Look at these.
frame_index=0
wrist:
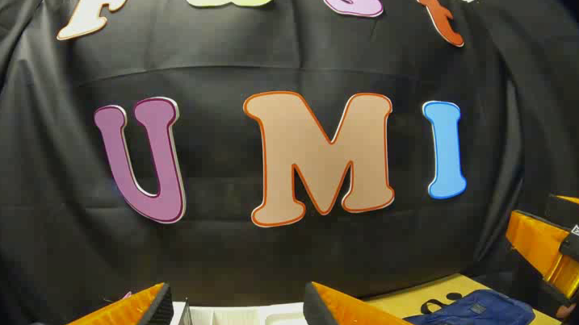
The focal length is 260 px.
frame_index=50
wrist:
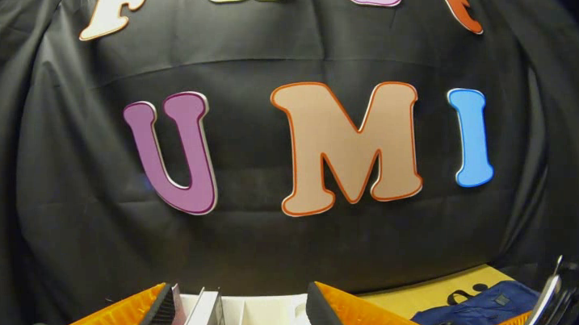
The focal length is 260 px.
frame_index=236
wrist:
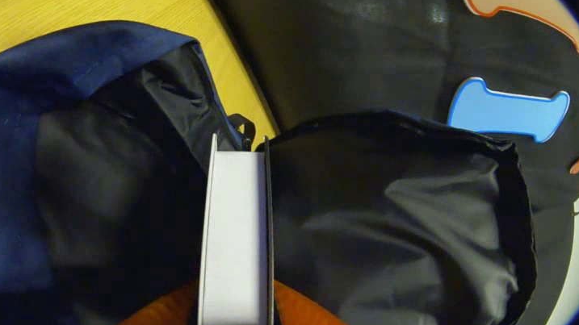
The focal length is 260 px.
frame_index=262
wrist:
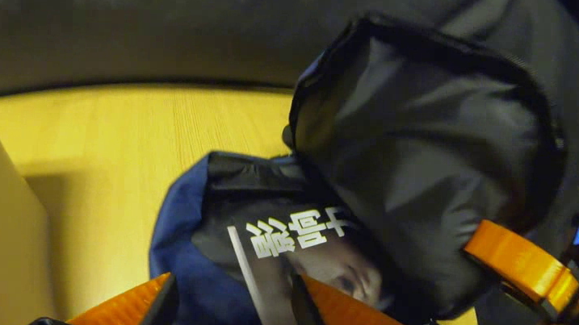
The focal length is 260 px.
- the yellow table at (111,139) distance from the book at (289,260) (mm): 317
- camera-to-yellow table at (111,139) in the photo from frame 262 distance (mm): 319
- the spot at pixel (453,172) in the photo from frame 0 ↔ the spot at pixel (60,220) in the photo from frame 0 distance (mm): 1102
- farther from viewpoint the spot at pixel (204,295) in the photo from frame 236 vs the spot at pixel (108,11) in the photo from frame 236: spot at pixel (108,11) in the photo from frame 236
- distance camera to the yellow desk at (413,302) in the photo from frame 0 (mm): 608
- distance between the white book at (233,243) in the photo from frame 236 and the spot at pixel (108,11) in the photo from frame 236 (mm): 244
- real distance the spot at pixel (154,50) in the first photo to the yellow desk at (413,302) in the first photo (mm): 1071
